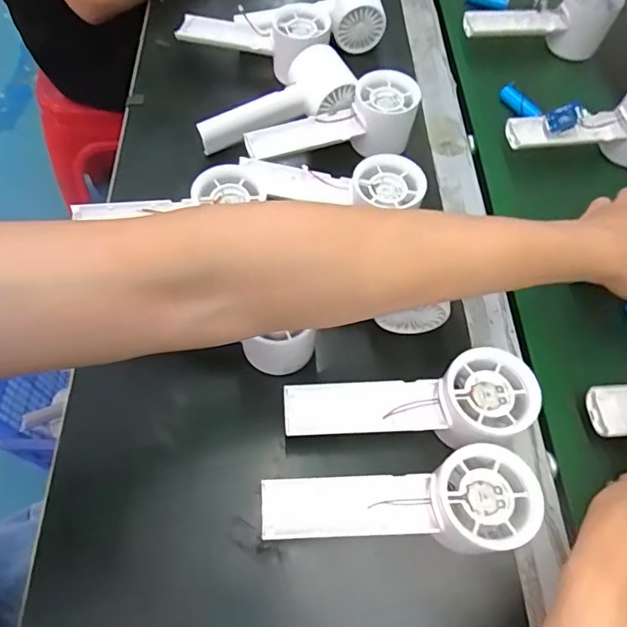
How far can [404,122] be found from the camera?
1.491 ft

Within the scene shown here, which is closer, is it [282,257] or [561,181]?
[282,257]

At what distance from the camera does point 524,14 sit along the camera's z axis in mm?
562

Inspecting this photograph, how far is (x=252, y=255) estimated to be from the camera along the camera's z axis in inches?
9.00

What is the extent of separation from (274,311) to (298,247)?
0.035m

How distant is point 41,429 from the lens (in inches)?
35.53

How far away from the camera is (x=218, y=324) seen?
0.239 m

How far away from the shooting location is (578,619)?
0.224 meters

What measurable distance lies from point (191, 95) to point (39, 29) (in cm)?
40.5

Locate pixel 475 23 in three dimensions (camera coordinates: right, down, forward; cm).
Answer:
(17.6, -31.5, 55.6)

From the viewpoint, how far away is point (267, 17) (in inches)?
20.44

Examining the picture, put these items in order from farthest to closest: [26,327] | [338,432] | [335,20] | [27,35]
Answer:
[27,35]
[335,20]
[338,432]
[26,327]

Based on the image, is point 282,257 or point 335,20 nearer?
point 282,257

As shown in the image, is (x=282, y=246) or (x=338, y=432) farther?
(x=338, y=432)

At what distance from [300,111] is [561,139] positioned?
244mm

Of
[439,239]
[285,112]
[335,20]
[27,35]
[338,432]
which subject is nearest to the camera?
[439,239]

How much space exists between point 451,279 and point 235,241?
12.4 centimetres

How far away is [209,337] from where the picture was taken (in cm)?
24.2

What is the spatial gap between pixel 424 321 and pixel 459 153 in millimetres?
211

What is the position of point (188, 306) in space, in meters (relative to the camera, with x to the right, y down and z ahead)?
(-0.059, -0.003, 0.227)

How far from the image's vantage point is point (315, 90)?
460 mm

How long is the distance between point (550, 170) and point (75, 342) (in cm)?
49.3

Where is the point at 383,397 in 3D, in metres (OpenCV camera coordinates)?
(0.046, 0.056, 0.325)
